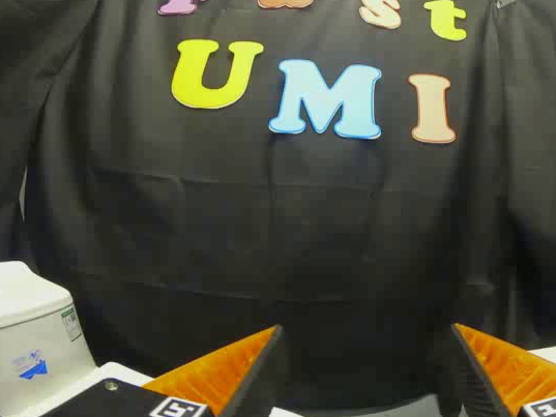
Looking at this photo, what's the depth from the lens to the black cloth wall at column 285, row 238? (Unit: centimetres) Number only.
101.9
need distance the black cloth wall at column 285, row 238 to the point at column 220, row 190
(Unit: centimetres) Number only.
26.0
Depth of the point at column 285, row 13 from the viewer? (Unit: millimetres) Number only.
1133
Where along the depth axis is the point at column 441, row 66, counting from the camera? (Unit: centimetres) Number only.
108.2
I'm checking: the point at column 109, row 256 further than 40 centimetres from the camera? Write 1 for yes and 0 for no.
1
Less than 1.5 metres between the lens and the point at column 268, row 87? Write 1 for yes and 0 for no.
1
